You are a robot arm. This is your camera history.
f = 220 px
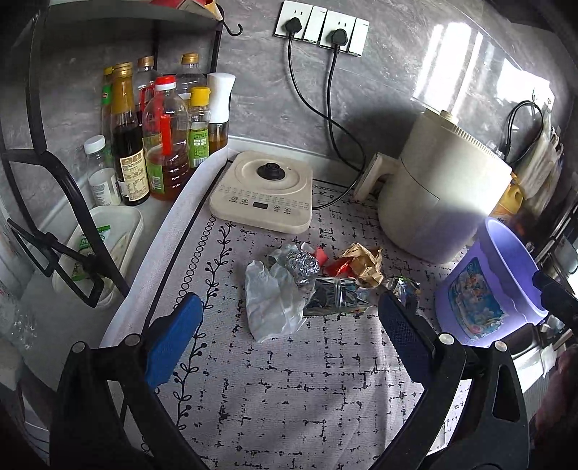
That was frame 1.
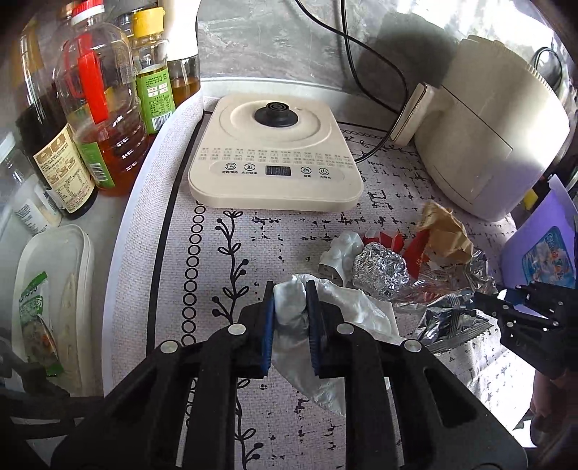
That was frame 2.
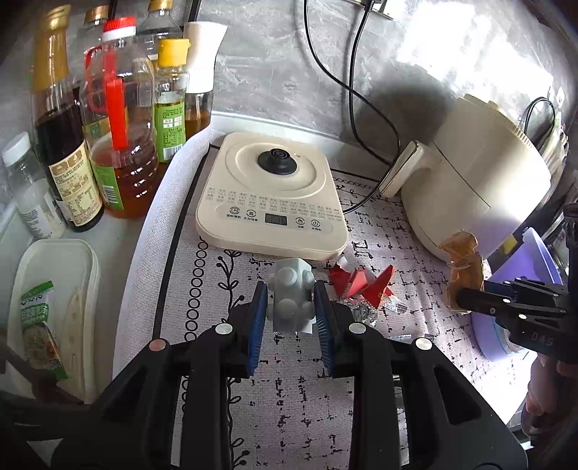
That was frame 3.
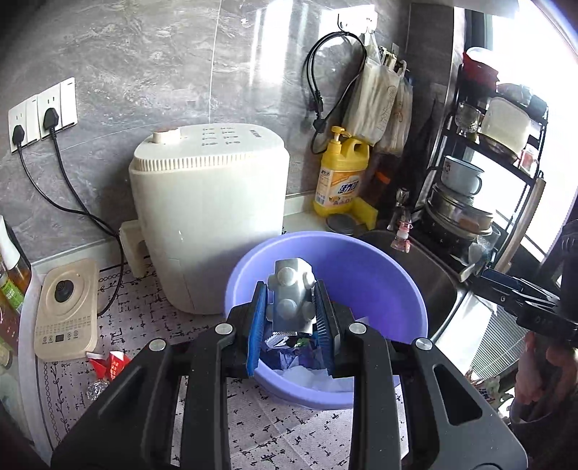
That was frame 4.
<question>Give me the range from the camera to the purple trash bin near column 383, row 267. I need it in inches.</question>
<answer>9.5 inches</answer>
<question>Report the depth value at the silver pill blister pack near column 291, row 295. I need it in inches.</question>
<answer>4.4 inches</answer>
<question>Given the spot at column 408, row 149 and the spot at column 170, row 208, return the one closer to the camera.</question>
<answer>the spot at column 170, row 208</answer>
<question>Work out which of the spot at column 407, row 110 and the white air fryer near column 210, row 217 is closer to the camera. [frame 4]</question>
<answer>the white air fryer near column 210, row 217</answer>
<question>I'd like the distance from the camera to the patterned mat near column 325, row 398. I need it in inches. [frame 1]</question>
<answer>7.6 inches</answer>
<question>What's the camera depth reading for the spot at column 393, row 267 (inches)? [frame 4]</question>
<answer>9.1 inches</answer>
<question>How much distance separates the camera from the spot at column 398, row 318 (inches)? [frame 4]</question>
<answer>8.3 inches</answer>
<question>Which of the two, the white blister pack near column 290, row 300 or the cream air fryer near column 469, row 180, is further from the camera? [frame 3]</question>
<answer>the cream air fryer</answer>
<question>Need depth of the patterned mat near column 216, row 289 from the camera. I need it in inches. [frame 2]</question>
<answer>6.3 inches</answer>
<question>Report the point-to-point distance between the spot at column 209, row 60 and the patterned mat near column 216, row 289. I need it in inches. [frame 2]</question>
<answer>12.8 inches</answer>
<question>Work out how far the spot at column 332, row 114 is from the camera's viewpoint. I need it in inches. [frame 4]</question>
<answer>19.5 inches</answer>
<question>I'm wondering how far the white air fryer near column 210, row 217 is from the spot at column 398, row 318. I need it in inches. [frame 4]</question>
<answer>9.1 inches</answer>
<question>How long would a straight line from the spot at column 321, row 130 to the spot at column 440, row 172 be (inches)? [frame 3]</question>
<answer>8.4 inches</answer>
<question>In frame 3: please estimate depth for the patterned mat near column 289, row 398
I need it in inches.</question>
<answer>5.8 inches</answer>
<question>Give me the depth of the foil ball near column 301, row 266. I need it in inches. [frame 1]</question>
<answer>10.8 inches</answer>
